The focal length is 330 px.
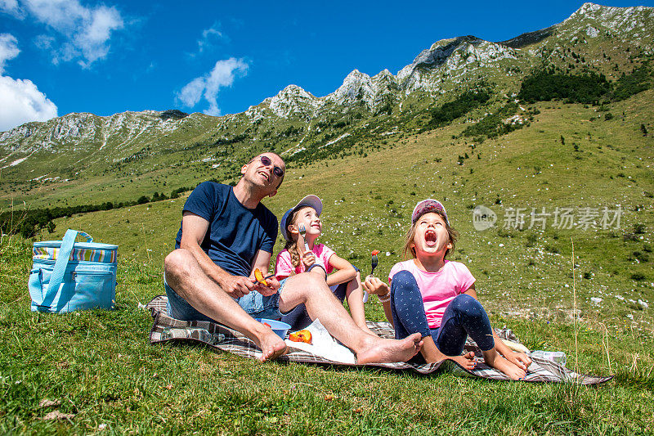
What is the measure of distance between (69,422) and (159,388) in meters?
0.50

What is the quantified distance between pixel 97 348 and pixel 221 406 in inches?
65.2

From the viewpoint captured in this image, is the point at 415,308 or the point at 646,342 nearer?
the point at 415,308

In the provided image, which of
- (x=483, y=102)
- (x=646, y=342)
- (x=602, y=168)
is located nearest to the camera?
(x=646, y=342)

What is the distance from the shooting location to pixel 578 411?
7.43 feet

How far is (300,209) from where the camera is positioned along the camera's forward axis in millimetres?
5293

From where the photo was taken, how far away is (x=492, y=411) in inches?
89.2

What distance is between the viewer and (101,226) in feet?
87.6

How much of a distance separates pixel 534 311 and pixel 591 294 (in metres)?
3.71

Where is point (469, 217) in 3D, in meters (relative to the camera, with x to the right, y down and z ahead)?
(8.90, -0.05, 20.31)

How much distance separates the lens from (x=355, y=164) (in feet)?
131

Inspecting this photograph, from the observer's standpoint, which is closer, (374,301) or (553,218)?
(374,301)

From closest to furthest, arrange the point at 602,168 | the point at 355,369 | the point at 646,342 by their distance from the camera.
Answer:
the point at 355,369 → the point at 646,342 → the point at 602,168

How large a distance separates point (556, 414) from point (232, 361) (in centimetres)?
255

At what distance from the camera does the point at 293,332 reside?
12.7 feet

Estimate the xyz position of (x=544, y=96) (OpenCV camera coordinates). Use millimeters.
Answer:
(31173, -17494, 46750)

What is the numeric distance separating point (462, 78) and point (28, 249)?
83821 millimetres

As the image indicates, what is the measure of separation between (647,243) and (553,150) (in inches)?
518

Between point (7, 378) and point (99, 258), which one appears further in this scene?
point (99, 258)

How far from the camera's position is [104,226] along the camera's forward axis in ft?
86.4

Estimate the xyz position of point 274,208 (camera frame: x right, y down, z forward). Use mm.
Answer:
(-3979, -740, 24562)

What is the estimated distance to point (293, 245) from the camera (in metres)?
5.09

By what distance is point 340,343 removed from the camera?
136 inches
